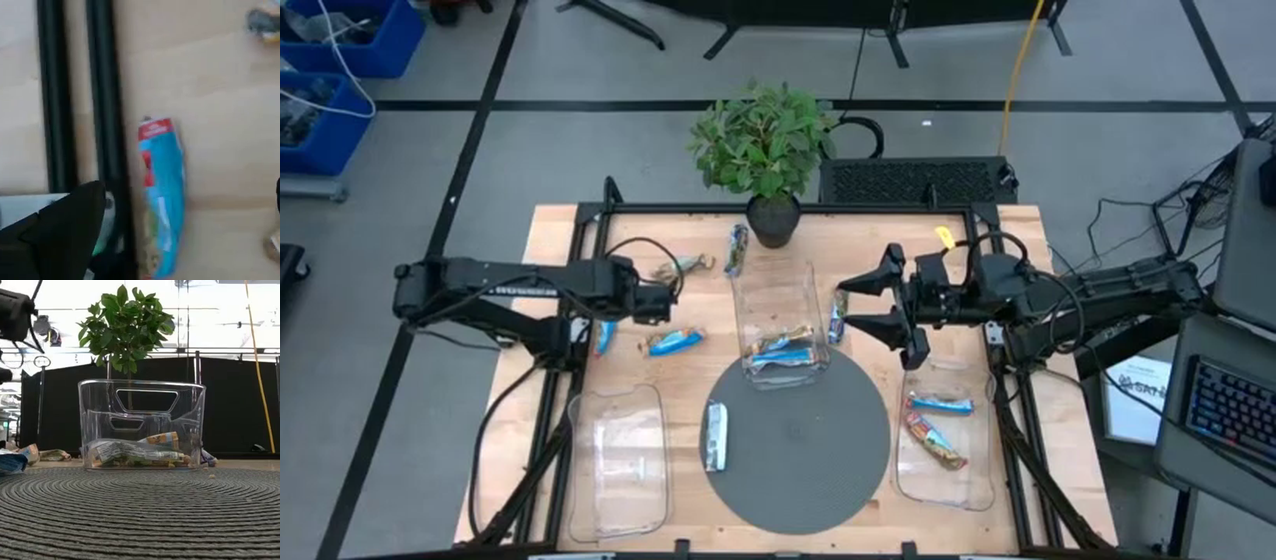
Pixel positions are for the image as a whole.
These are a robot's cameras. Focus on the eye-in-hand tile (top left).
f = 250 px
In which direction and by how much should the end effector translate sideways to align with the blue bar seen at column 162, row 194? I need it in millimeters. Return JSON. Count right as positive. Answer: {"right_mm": -13}
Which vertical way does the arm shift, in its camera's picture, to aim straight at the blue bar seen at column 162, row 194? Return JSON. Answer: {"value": "down"}
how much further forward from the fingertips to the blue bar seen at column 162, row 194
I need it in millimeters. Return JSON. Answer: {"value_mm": 88}
